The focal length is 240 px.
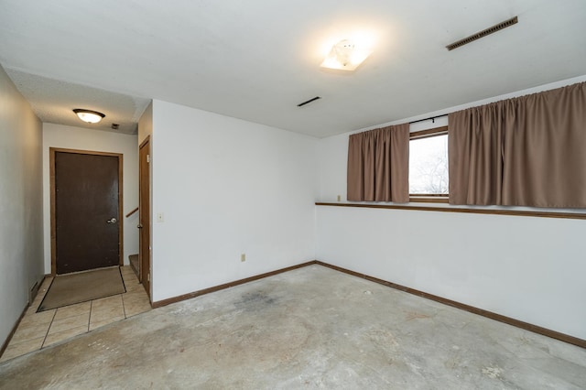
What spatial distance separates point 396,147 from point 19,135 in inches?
187

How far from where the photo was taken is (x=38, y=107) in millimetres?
3168

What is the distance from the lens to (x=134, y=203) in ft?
15.4

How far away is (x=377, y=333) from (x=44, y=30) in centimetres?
370

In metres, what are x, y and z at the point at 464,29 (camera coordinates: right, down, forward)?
(1.21, -1.17, 1.71)

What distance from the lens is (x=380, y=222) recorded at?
3848 mm

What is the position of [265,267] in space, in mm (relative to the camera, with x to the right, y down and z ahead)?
(-457, 1232, 4090)

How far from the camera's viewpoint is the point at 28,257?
9.85 feet

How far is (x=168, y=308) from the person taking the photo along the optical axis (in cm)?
293

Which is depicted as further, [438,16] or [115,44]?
[115,44]

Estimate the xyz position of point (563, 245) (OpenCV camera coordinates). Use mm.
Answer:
(2657, 499, 2373)

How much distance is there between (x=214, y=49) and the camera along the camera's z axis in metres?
1.93

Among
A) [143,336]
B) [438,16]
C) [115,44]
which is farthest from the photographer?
[143,336]

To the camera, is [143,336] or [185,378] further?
[143,336]

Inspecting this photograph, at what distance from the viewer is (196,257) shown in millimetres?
3277

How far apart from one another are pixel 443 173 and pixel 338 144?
6.31 feet

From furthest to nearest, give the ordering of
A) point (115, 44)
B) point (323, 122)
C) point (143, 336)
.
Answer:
point (323, 122) → point (143, 336) → point (115, 44)

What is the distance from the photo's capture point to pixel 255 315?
9.11 feet

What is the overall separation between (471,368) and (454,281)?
4.25ft

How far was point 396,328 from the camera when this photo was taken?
2.52 metres

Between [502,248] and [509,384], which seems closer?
[509,384]

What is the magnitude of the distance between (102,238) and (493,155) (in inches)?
242

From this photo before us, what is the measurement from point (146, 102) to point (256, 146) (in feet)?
5.26
